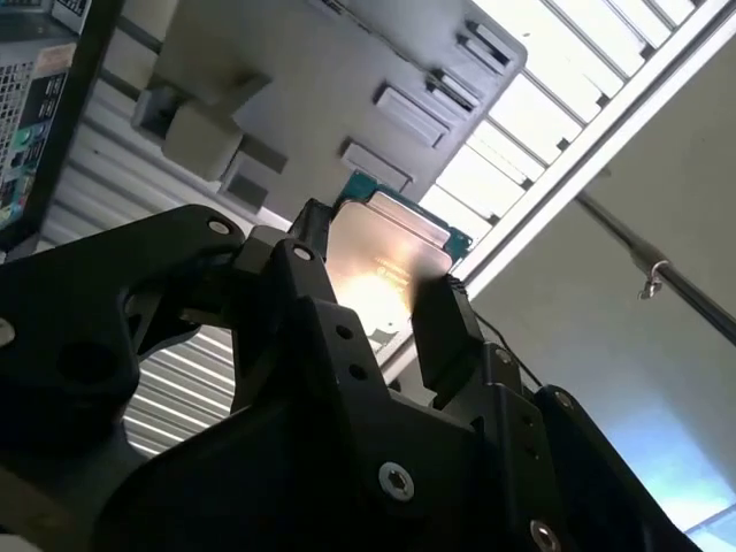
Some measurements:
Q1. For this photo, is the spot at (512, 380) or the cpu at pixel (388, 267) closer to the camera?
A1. The spot at (512, 380).

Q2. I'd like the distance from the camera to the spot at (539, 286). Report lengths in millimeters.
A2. ~1421 millimeters.

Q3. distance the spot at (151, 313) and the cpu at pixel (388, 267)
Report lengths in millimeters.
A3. ~77 millimeters.

